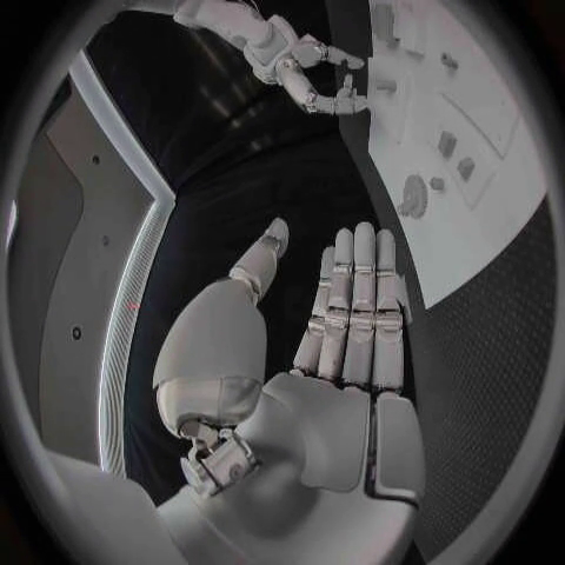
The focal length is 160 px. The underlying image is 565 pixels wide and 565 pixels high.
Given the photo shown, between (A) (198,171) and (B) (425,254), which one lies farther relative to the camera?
(A) (198,171)

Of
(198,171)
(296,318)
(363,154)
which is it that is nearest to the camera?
(363,154)

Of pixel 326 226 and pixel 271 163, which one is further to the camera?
pixel 271 163

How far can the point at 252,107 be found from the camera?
3.353 ft

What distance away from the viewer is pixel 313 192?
3.504ft

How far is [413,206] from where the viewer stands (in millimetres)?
225

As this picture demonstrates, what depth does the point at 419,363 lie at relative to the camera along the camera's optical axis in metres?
0.26

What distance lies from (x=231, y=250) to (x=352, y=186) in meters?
0.94

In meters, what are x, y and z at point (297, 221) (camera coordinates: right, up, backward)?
(0.086, 0.320, -1.026)

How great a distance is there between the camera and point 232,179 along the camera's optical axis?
1.49m

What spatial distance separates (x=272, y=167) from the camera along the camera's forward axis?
1328 mm

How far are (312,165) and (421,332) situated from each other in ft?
4.13

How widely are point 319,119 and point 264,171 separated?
2.054 feet

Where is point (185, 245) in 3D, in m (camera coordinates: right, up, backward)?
(-0.966, 0.290, -1.376)

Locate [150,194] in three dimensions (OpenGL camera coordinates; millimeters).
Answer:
(-1623, 849, -1418)

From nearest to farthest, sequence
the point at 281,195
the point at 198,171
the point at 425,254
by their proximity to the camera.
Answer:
the point at 425,254
the point at 281,195
the point at 198,171

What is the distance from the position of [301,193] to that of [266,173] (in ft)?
1.50

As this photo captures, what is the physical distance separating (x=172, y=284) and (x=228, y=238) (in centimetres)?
66.1

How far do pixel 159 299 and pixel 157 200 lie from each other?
1.07m

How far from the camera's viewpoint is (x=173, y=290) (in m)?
1.22

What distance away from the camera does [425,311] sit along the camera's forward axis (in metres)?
0.24

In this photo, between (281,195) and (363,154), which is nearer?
(363,154)

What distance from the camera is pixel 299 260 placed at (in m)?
0.93
